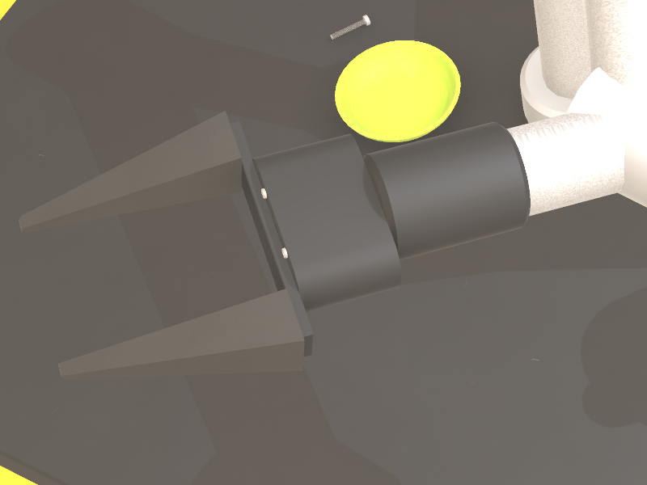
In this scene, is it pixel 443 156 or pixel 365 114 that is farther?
pixel 365 114

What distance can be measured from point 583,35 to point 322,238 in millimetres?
389

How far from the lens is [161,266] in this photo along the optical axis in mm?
1289

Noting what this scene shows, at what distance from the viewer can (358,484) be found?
117.1 centimetres

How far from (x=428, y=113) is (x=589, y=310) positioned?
19.8 centimetres

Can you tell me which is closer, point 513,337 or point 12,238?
point 513,337

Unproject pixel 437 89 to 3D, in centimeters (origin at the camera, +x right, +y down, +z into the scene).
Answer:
(8.0, -10.8, 132.7)

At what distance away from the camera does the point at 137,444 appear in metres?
1.214

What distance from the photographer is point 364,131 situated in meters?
1.297

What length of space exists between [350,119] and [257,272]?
0.130 metres

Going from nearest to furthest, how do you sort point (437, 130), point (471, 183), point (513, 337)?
point (471, 183), point (513, 337), point (437, 130)

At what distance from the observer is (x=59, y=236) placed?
131.8cm

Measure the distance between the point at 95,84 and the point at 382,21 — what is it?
0.714 feet

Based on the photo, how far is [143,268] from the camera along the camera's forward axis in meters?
1.290

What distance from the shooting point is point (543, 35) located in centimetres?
122.4

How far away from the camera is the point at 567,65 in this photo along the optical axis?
123.5cm

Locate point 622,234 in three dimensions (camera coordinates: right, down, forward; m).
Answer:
(0.198, -0.005, 1.240)

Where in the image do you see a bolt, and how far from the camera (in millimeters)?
(352, 27), 1372 millimeters
